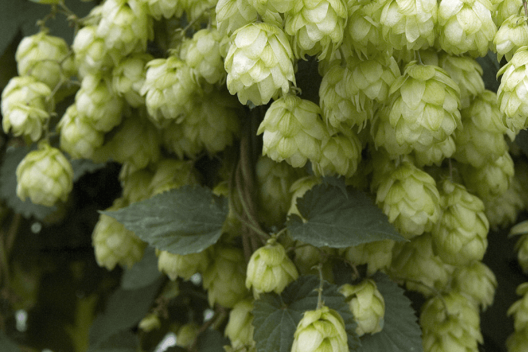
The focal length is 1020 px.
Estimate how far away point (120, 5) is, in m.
0.52
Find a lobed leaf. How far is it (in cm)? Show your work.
Position in the image: (176, 219)
Edges: (105, 213), (226, 217)
Apparent size = sqrt((226 - 105)**2 + (217 - 213)**2) = 121 px
True size ~ 6.3 cm
Depth = focal length * true size / apparent size = 1020 * 6.3 / 121 = 53.1 cm
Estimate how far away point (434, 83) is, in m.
0.45
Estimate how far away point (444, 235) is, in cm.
50.5
